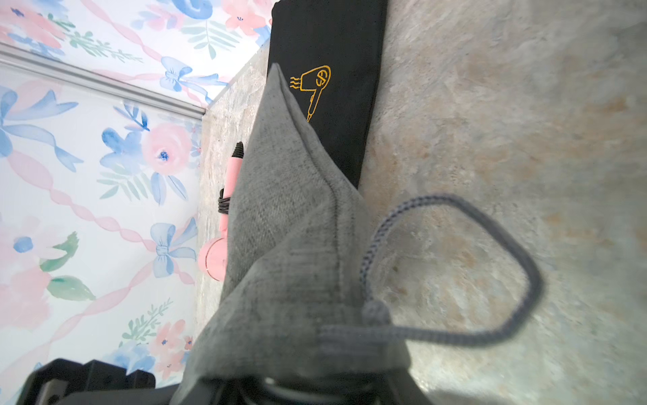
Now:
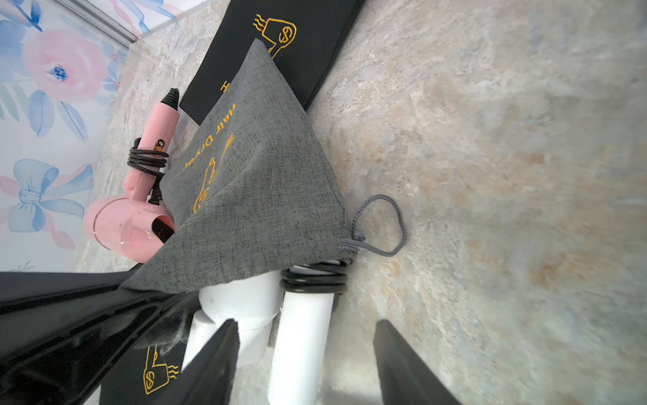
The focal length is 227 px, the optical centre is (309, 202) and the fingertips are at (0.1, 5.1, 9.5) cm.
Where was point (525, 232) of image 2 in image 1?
[619, 192]
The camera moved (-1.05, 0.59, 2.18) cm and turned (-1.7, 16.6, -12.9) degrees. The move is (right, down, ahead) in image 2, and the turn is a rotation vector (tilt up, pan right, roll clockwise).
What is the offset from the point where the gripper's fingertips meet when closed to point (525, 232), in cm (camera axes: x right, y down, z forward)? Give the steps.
Match in image 1: (619, 192)
Lens distortion: small
Corrected for the turn = (619, 192) rotated by (1.7, -16.6, 12.9) degrees = (478, 234)
Disparity in x = 478 - 525 = -47 px
Pixels from centre = 478 - 309 = 169 px
Depth = (focal length × move right - pixels from centre × move ahead) / disparity = (227 × (-1.05) - 169 × 2.18) / (-47) = (-238.35 - 368.42) / (-47) = -606.77 / (-47) = 12.9 cm
Right of the camera = (x - centre x) × depth / focal length = (525 - 309) × 12.9 / 227 = 12.3 cm
Down from the camera = (y - centre y) × depth / focal length = (232 - 202) × 12.9 / 227 = 1.7 cm
From the fingertips = (right, down, depth) - fingertips = (12.3, 1.7, 12.9) - (0.1, 5.1, 9.5) = (12.2, -3.4, 3.4) cm
Is that point where the fingertips would close? no
